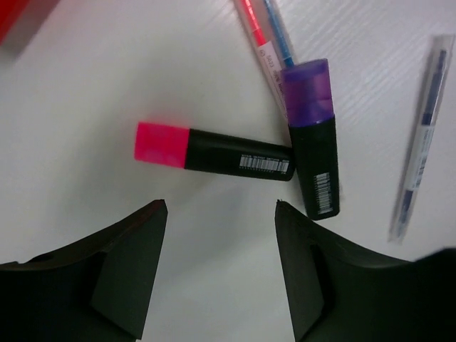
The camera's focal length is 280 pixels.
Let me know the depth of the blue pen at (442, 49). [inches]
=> 6.6
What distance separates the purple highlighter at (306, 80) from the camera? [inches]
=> 5.9
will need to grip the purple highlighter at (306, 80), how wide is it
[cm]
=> 2.5
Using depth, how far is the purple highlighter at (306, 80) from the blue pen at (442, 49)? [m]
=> 0.093
